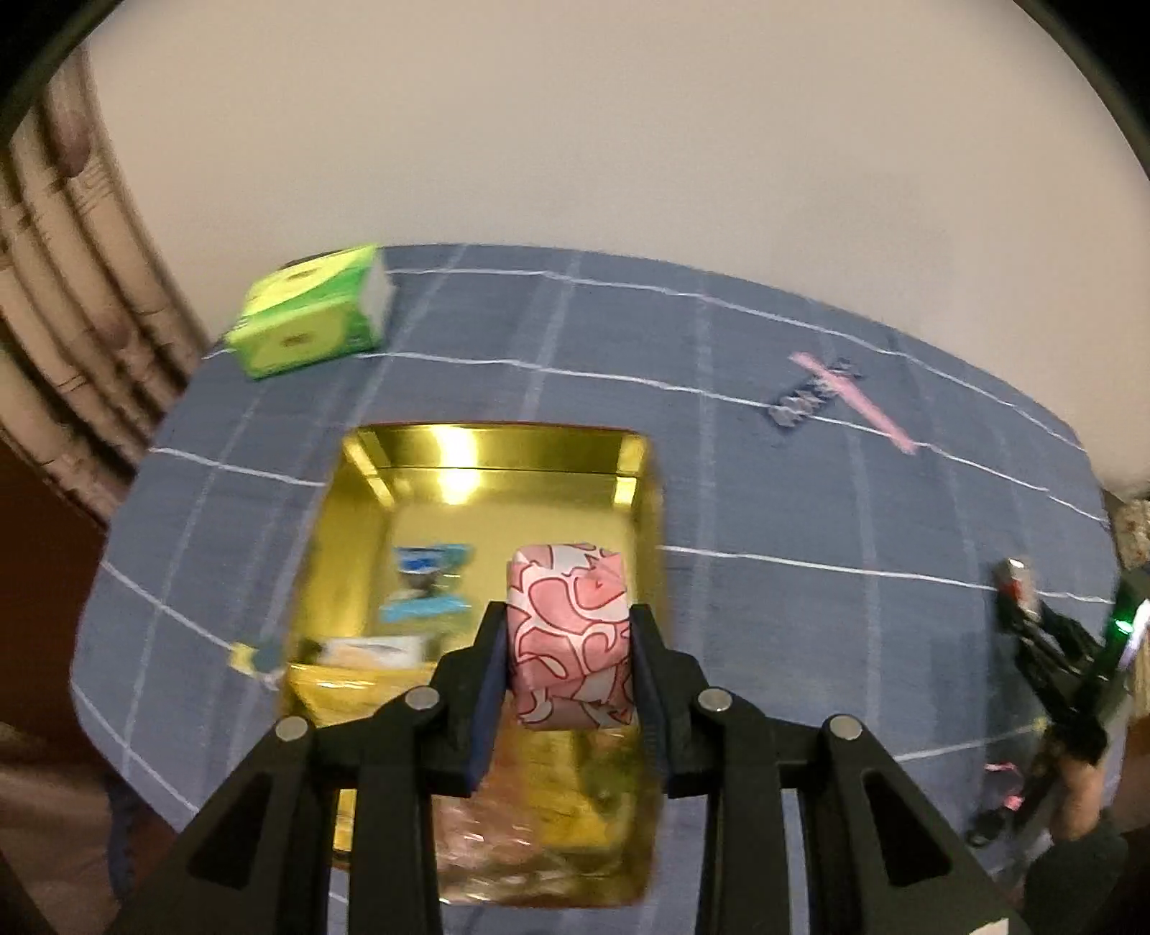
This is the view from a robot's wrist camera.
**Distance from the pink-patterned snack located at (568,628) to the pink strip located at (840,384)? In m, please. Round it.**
approximately 0.35 metres

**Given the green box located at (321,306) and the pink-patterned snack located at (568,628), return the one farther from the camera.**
the green box

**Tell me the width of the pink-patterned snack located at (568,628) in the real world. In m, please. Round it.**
approximately 0.03 metres

